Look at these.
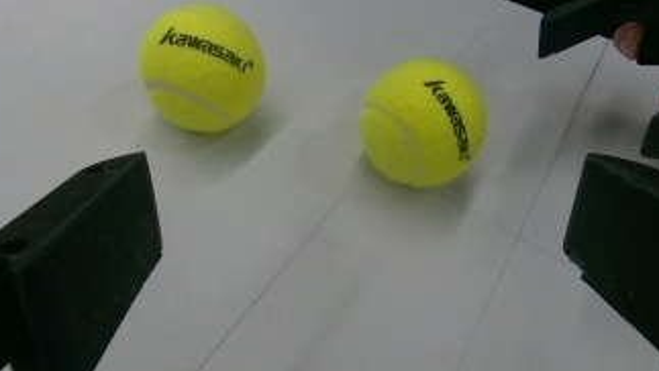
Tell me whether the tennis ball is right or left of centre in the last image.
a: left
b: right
a
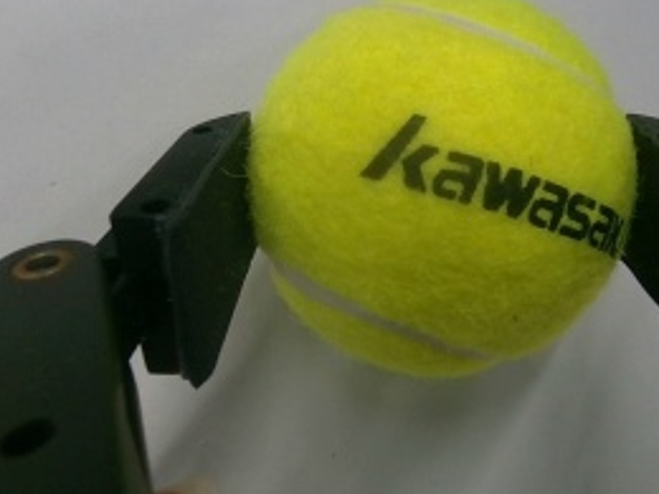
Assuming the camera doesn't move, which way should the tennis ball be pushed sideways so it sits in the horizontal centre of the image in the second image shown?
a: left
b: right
a
